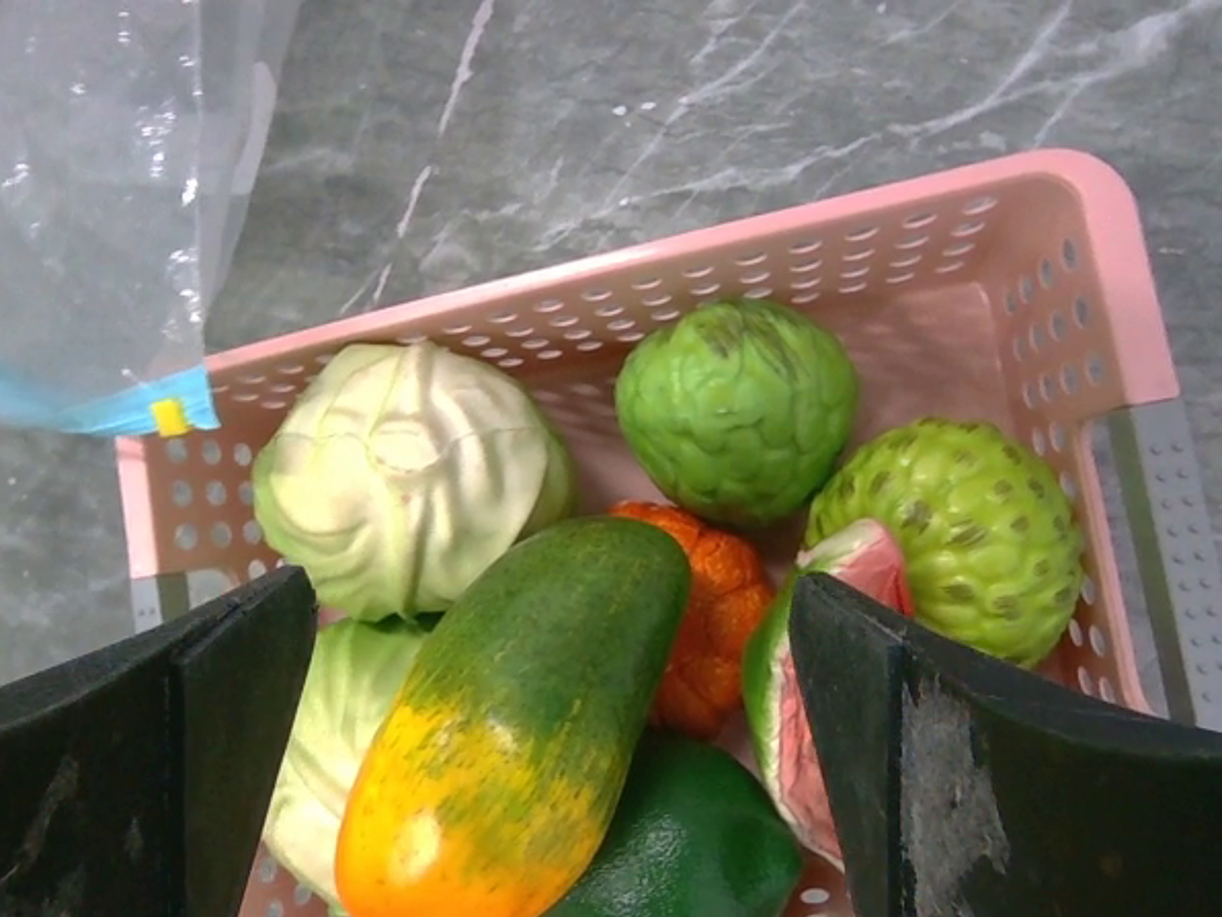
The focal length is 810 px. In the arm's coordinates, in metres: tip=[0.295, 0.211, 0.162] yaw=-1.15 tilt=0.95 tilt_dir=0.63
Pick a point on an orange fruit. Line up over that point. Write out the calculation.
Orange fruit: pixel (722, 597)
Spot straight below the gripper: (623, 563)
Offset right in the picture ≈ 0.018 m
Offset up in the picture ≈ -0.013 m
Picture right, in the arm's axes = (cos(yaw), sin(yaw)) = (cos(-1.15), sin(-1.15)) = (0.408, -0.913)
Picture up, in the arm's axes = (-sin(yaw), cos(yaw)) = (0.913, 0.408)
Move = offset right × picture right + offset up × picture up = 0.018 × (0.408, -0.913) + (-0.013) × (0.913, 0.408) = (-0.005, -0.022) m
Target = tip + move = (0.295, 0.211) + (-0.005, -0.022) = (0.290, 0.189) m
Distance to move = √((-0.005)² + (-0.022)²) = 0.023 m
Already lined up (within 0.02 m)? 0.023 ≥ 0.02, so no
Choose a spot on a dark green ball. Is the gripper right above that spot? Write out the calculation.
Dark green ball: pixel (673, 874)
Spot straight below the gripper: (623, 563)
Offset right in the picture ≈ 0.011 m
Offset up in the picture ≈ -0.079 m
Picture right, in the arm's axes = (cos(yaw), sin(yaw)) = (cos(-1.15), sin(-1.15)) = (0.408, -0.913)
Picture up, in the arm's axes = (-sin(yaw), cos(yaw)) = (0.913, 0.408)
Move = offset right × picture right + offset up × picture up = 0.011 × (0.408, -0.913) + (-0.079) × (0.913, 0.408) = (-0.068, -0.042) m
Target = tip + move = (0.295, 0.211) + (-0.068, -0.042) = (0.227, 0.169) m
Distance to move = √((-0.068)² + (-0.042)²) = 0.080 m
Lined up (within 0.02 m)? 0.080 ≥ 0.02, so no
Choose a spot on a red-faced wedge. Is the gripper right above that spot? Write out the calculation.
Red-faced wedge: pixel (800, 768)
Spot straight below the gripper: (623, 563)
Offset right in the picture ≈ 0.041 m
Offset up in the picture ≈ -0.053 m
Picture right, in the arm's axes = (cos(yaw), sin(yaw)) = (cos(-1.15), sin(-1.15)) = (0.408, -0.913)
Picture up, in the arm's axes = (-sin(yaw), cos(yaw)) = (0.913, 0.408)
Move = offset right × picture right + offset up × picture up = 0.041 × (0.408, -0.913) + (-0.053) × (0.913, 0.408) = (-0.032, -0.059) m
Target = tip + move = (0.295, 0.211) + (-0.032, -0.059) = (0.263, 0.152) m
Distance to move = √((-0.032)² + (-0.059)²) = 0.067 m
Lined up (within 0.02 m)? 0.067 ≥ 0.02, so no
